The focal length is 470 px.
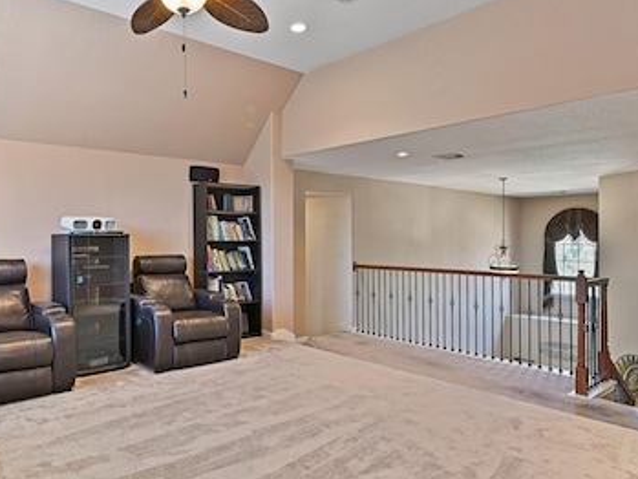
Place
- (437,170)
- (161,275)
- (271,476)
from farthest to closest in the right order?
(437,170)
(161,275)
(271,476)

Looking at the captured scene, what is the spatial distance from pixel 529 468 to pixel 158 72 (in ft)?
13.9

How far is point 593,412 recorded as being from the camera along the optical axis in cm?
390

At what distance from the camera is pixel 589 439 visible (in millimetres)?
3240

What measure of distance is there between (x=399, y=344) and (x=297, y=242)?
1771mm

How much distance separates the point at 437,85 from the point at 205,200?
110 inches

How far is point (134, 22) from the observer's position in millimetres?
2729

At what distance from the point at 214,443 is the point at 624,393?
4816 mm

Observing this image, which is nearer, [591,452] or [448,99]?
[591,452]

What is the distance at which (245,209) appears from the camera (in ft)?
19.7

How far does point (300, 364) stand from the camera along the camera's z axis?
183 inches

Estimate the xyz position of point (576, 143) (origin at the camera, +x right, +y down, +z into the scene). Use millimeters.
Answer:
(2521, -980, 5248)

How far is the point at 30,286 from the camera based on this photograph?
4403mm

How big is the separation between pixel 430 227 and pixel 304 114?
445 centimetres

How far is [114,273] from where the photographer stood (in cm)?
446

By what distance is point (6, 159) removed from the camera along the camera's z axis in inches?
164

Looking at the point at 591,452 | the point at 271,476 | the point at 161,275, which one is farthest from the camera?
the point at 161,275

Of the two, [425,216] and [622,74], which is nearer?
[622,74]

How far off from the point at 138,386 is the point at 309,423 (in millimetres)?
1548

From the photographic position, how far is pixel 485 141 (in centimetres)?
505

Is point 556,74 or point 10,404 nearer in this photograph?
point 10,404

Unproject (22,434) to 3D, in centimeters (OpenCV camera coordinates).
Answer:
(-186, 122, 271)

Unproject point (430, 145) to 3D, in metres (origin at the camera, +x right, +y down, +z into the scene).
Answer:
(1.11, -0.99, 5.19)
